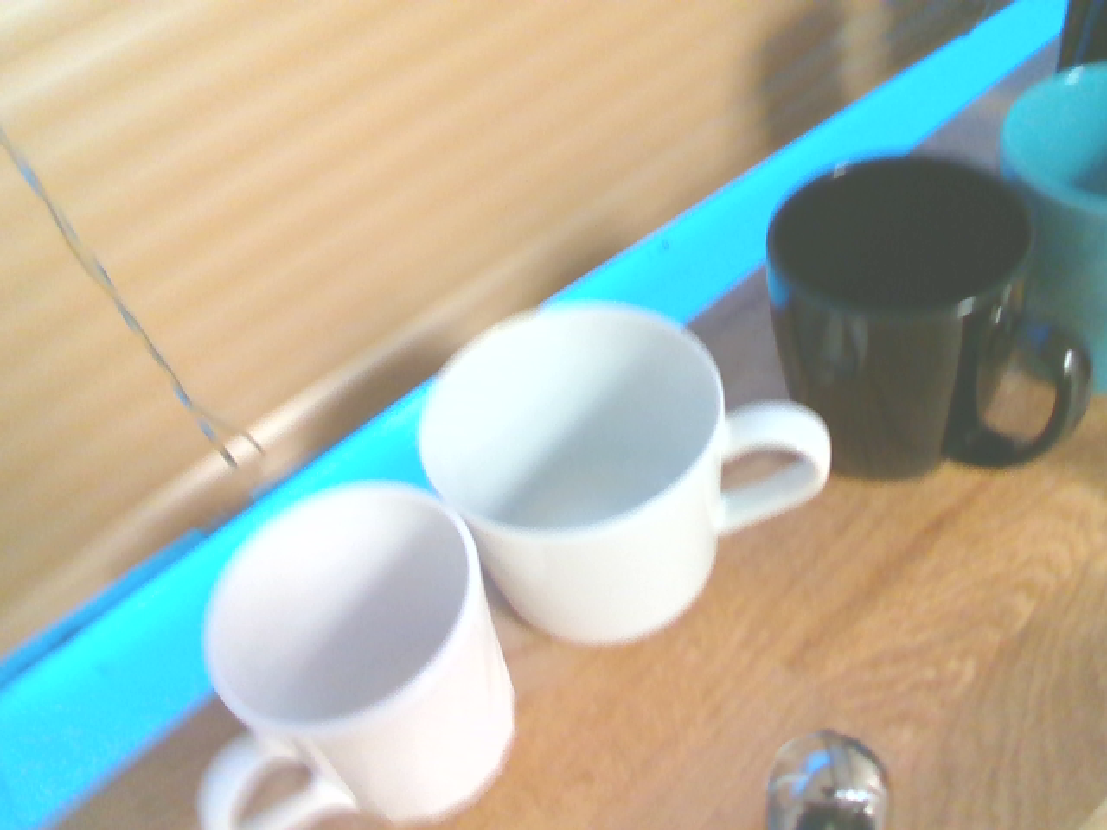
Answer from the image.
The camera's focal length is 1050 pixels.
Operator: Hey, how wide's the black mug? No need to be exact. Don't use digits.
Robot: Three inches.
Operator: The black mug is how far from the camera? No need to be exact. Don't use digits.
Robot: Fifteen inches.
